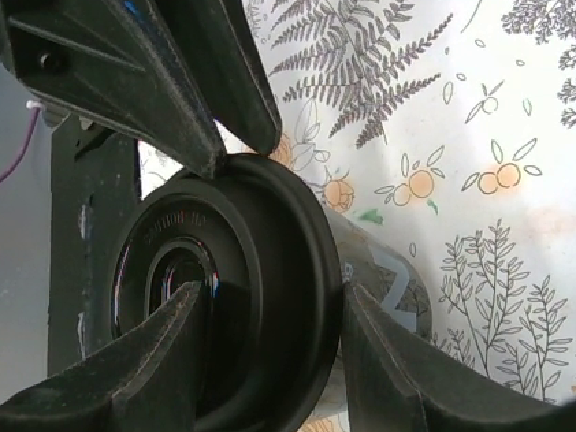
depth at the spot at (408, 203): 23.4 centimeters
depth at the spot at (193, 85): 15.1 centimeters
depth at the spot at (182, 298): 13.1 centimeters
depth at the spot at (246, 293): 13.6 centimeters
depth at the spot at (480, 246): 20.8 centimeters
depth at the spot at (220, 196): 14.6 centimeters
